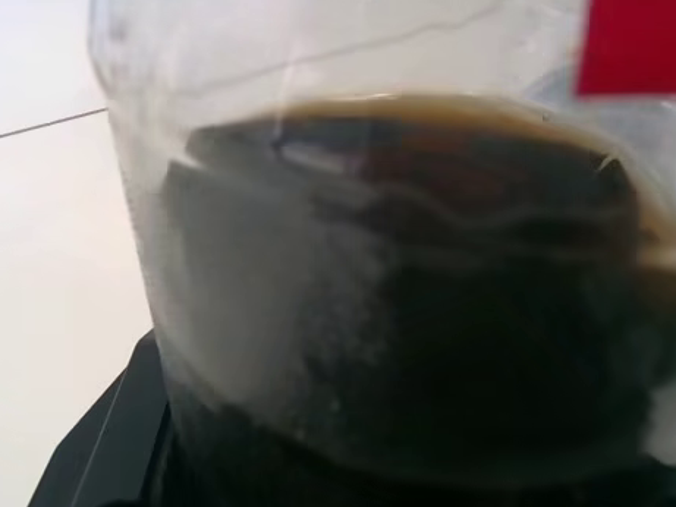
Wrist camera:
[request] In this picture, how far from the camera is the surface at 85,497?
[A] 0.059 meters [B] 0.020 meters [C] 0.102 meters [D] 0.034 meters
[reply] A
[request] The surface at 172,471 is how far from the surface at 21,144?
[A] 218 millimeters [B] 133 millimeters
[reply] A
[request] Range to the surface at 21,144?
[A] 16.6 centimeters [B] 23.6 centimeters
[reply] B
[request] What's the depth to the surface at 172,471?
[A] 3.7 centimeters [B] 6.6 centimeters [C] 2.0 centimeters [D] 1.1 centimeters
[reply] B
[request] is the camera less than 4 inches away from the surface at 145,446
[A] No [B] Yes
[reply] B
